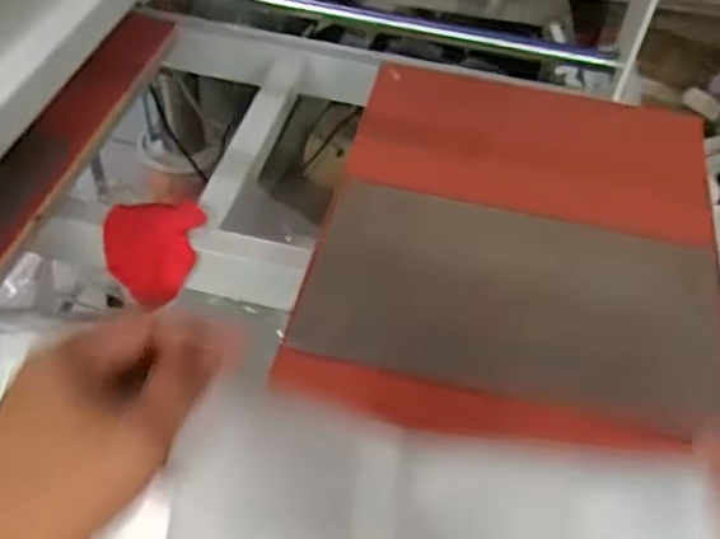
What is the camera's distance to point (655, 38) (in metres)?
1.981

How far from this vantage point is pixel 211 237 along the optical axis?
85.5 centimetres

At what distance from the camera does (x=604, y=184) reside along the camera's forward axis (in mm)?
909

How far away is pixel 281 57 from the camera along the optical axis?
1.088 m

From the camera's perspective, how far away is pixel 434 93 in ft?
3.025

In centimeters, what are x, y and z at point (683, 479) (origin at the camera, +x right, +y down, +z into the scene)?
(14.4, 9.4, 33.4)

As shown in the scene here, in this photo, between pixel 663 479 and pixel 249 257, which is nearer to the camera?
pixel 663 479

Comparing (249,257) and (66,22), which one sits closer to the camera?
(66,22)

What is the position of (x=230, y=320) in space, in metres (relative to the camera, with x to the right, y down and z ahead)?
(-0.172, 0.069, 1.002)

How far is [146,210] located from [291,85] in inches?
12.32

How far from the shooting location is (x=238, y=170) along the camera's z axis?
37.34 inches

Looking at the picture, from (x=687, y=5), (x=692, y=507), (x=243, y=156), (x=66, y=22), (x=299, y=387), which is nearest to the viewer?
(x=692, y=507)

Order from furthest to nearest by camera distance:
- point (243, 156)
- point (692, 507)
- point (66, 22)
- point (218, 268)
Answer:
1. point (243, 156)
2. point (218, 268)
3. point (66, 22)
4. point (692, 507)

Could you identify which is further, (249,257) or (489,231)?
(249,257)

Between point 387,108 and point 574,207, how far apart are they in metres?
0.259

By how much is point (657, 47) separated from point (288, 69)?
4.294ft

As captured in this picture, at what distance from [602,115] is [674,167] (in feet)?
0.345

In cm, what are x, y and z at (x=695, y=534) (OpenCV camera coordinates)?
(14.1, 11.2, 31.7)

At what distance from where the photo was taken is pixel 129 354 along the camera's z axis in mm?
321

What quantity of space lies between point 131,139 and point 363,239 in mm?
1183

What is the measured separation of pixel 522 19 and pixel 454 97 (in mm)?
410

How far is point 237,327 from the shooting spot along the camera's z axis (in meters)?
1.003

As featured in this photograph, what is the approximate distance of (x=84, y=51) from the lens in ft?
2.511
